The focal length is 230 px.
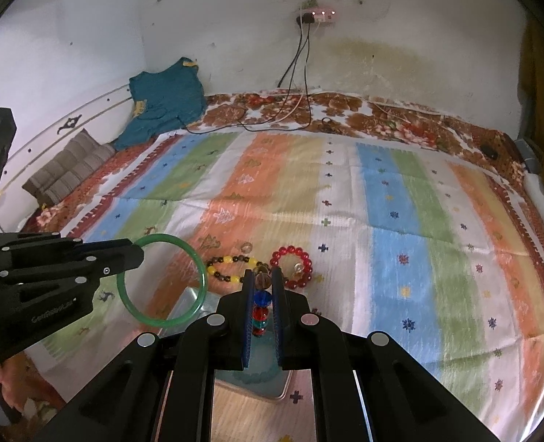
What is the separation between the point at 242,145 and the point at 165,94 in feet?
2.046

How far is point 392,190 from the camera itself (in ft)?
1.529

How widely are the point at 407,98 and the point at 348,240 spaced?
0.873 m

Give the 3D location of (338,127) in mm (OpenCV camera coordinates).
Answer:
(237, -332, 730)

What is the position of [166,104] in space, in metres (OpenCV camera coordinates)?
(-0.475, -0.532, 0.842)

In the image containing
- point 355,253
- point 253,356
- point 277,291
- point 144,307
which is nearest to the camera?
point 277,291

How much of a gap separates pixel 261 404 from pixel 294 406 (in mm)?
37

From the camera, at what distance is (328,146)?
62.2cm

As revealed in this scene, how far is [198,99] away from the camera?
0.913 meters

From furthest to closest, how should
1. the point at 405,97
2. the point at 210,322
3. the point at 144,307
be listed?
the point at 405,97
the point at 144,307
the point at 210,322

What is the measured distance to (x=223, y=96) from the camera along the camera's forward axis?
3.218 feet

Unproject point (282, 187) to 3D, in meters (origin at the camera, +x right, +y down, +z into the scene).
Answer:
(0.024, -0.074, 0.487)

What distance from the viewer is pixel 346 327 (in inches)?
10.04

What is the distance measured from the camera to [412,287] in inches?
11.41

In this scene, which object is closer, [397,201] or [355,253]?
[355,253]

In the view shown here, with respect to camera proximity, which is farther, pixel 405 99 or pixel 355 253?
pixel 405 99

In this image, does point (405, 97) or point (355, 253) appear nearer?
point (355, 253)

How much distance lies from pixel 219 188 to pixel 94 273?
1.355 feet

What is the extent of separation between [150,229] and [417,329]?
499 mm

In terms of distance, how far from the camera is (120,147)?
0.741 m

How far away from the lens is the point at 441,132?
2.189ft

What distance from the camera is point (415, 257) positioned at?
1.070ft

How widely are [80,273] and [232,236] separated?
0.999 ft
